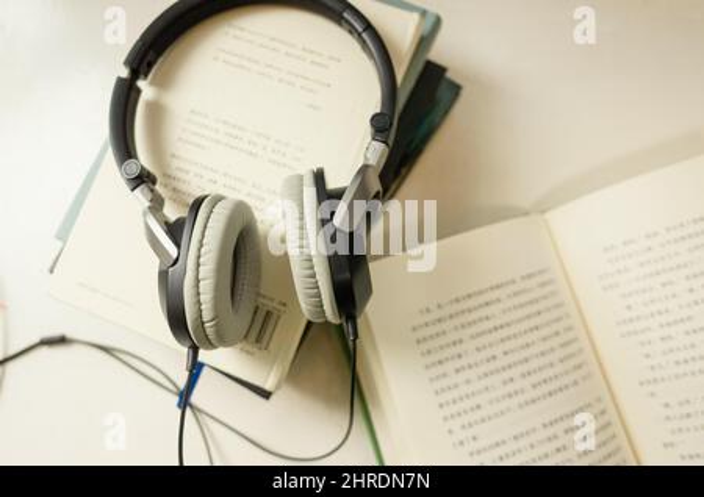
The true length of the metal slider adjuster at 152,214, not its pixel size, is 52 millimeters.
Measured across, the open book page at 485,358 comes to 131 millimeters.
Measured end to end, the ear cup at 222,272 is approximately 67 millimeters.
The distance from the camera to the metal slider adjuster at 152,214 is 399 millimeters.
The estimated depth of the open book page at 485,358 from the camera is 444 millimeters.
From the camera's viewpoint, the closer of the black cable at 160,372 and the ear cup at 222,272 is the ear cup.
